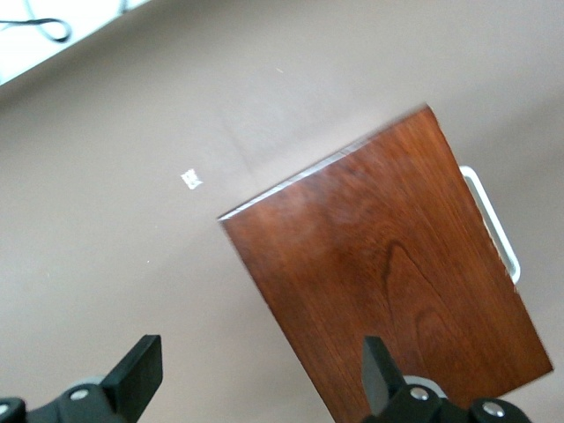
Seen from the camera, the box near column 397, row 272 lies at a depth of 0.376 meters.
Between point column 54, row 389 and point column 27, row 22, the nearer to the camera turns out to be point column 27, row 22.
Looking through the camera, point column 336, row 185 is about 0.365 meters away.
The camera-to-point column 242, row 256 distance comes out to 0.376 meters.
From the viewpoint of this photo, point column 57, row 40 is 0.545 meters away.
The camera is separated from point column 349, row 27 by 0.539 meters.
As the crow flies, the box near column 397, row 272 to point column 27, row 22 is 0.671 meters.
